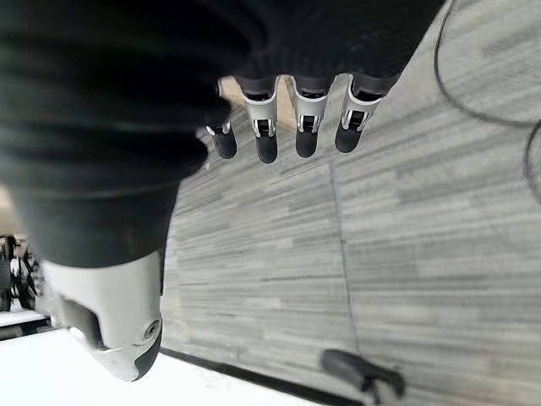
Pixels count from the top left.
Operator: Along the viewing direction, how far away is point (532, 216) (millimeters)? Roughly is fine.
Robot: 462
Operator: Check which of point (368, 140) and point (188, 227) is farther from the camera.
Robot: point (188, 227)
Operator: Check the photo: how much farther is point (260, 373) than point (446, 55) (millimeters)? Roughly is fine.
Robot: 399
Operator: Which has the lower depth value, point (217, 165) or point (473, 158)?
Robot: point (473, 158)
